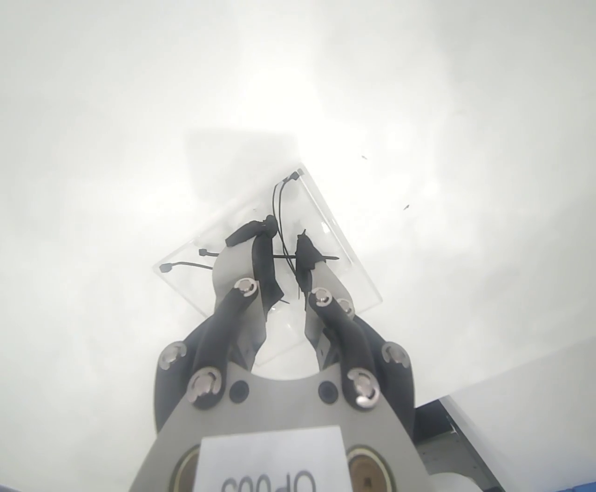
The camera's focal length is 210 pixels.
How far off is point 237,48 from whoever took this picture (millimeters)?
about 108 millimeters
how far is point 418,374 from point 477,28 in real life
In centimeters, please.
about 27.2 centimeters
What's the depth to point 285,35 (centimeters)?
about 10.7 centimeters
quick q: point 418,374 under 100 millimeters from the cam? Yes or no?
no
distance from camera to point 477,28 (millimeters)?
about 109 millimeters
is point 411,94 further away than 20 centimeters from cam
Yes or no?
no
